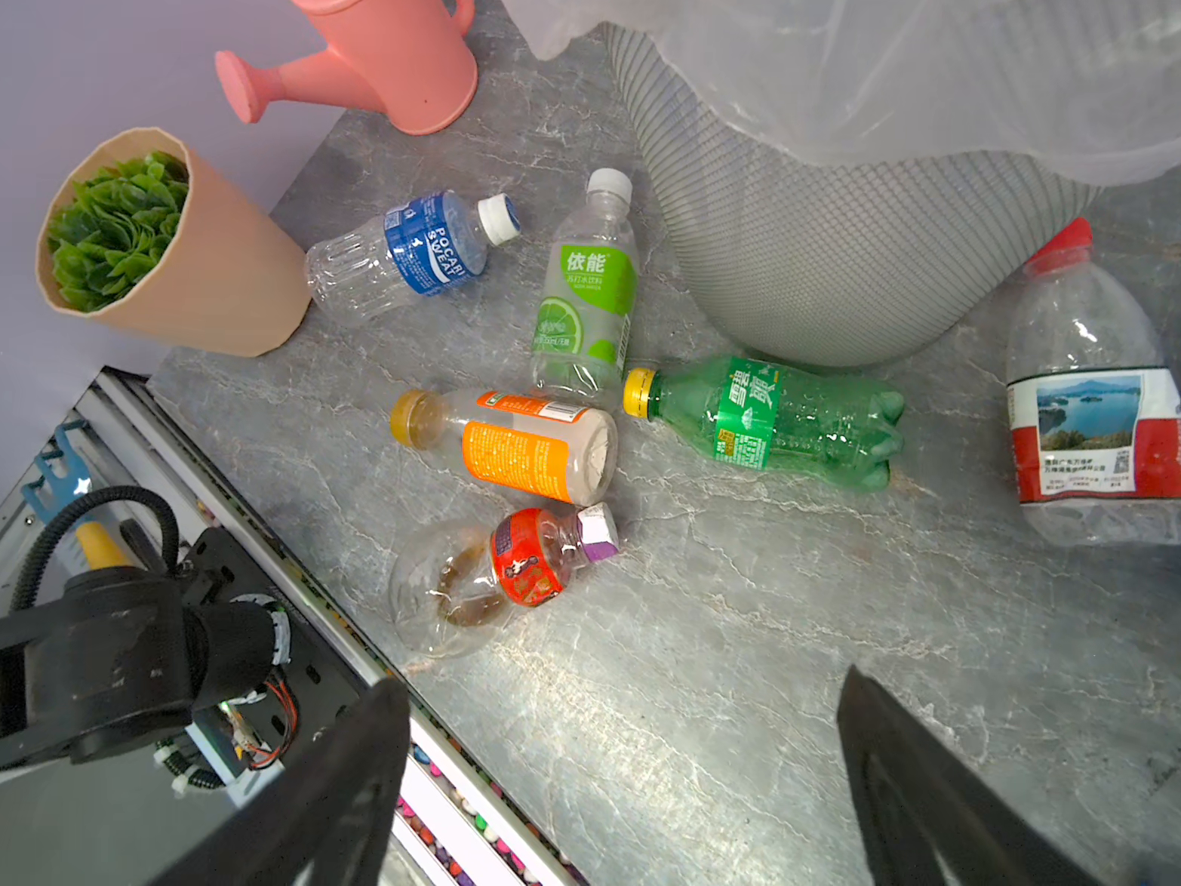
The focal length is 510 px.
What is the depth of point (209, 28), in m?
0.41
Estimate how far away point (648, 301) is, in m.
0.38
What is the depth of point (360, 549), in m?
0.39
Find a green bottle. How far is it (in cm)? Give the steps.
Location: (776, 419)
Edges: (623, 394), (902, 440)
Apparent size = √((902 − 623)² + (440 − 394)²) = 283 px
True size ≈ 15.8 cm
Depth = focal length × true size ÷ apparent size = 510 × 15.8 ÷ 283 = 28.5 cm
